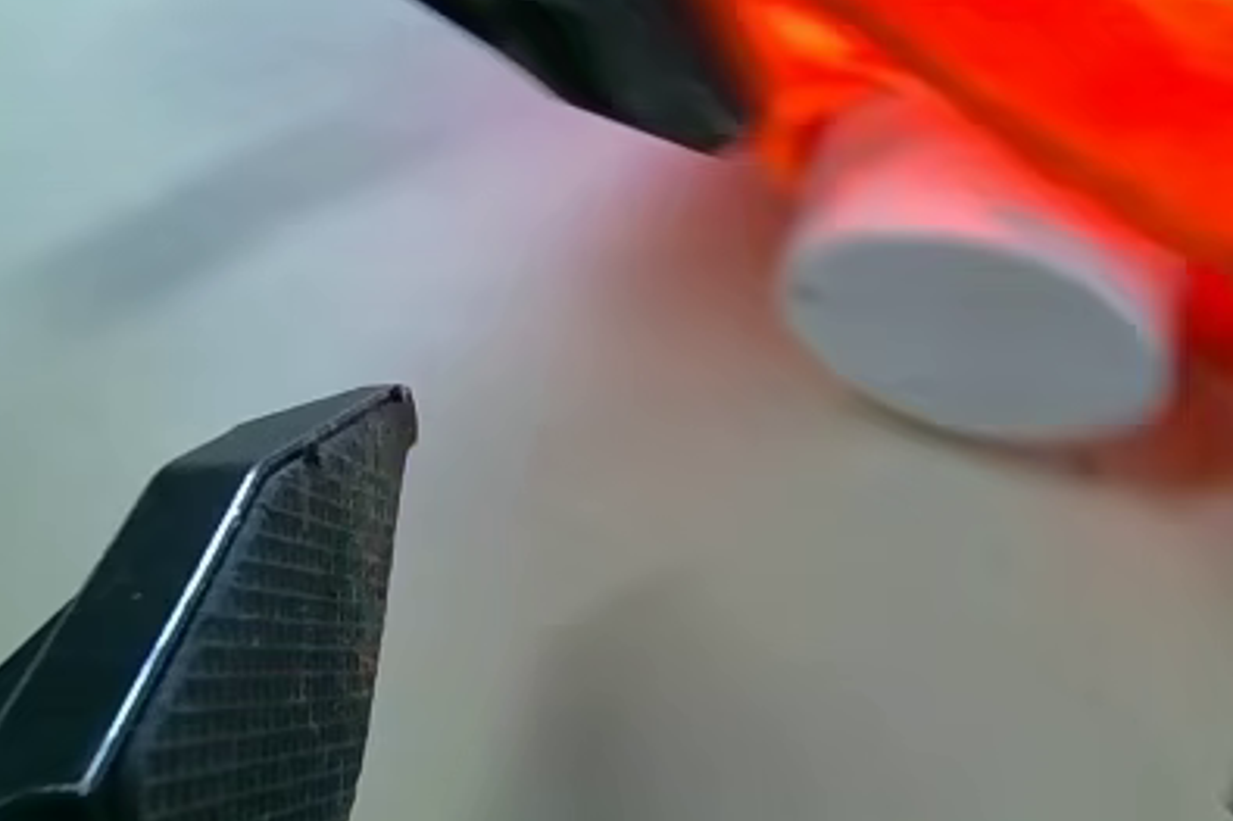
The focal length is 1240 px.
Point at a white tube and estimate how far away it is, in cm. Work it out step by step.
Location: (984, 294)
Opposite edges: (807, 189), (1156, 419)
Apparent span = √((1156 - 807)² + (419 - 189)²) = 418 px
Physical span ≈ 4.0 cm
Depth = focal length × physical span / apparent span = 1240 × 4.0 / 418 = 11.9 cm
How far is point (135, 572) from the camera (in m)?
0.066
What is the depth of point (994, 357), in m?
0.119
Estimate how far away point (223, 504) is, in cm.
7.0
